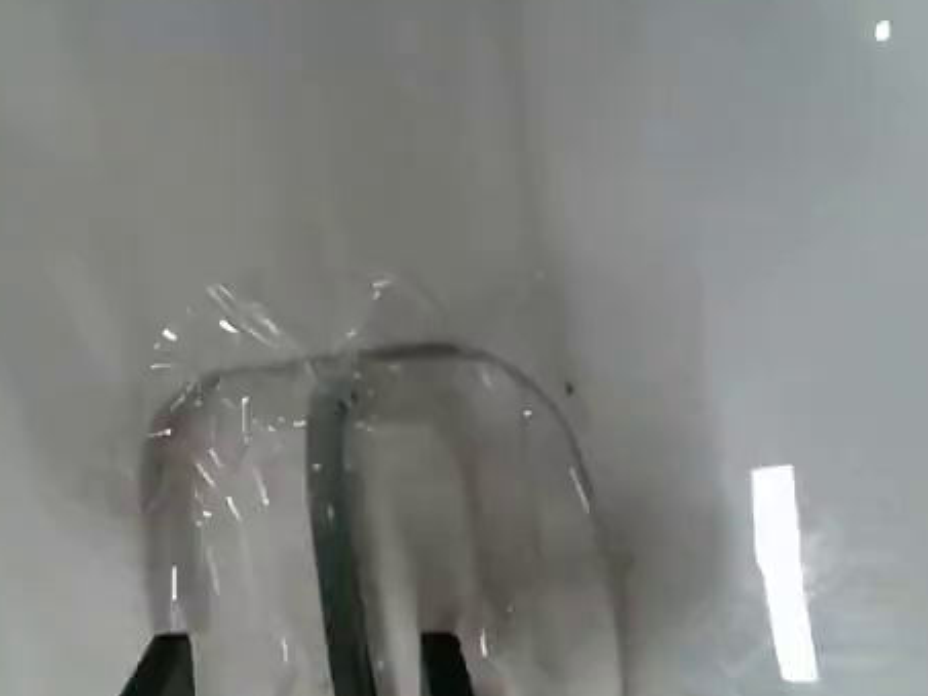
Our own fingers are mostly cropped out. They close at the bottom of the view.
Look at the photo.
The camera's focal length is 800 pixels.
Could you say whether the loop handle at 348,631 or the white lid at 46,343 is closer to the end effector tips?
loop handle

